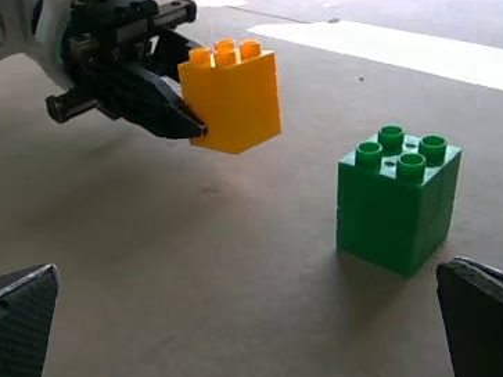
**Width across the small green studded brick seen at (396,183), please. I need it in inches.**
1.8 in

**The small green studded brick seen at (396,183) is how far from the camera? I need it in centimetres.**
18.5 cm

